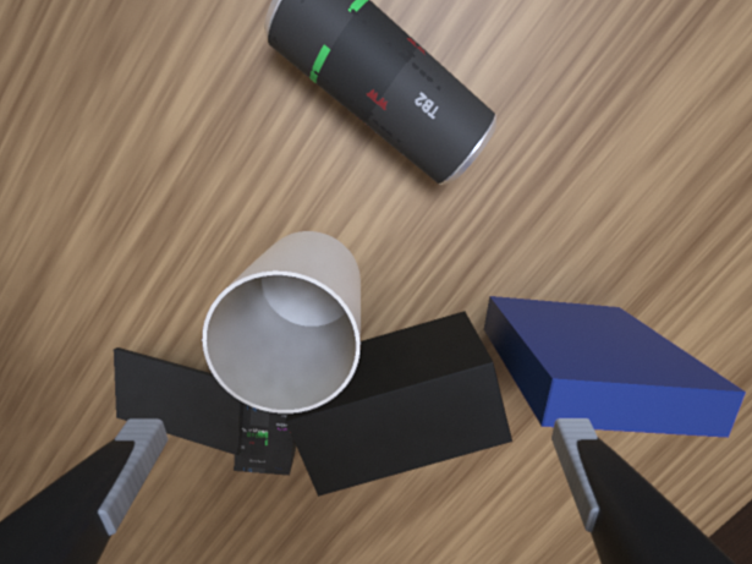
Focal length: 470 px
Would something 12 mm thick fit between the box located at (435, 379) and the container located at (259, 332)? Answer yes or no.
yes
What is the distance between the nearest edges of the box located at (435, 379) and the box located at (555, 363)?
10 mm
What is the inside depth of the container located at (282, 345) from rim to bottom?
112 mm
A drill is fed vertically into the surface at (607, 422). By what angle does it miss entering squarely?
1°
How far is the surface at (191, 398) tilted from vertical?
72°
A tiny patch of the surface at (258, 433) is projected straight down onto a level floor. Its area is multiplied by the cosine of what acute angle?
0°
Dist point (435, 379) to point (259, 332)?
118 mm
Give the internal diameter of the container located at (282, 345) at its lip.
72 mm
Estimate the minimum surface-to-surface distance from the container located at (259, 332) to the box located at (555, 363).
94 mm
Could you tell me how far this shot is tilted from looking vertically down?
16°
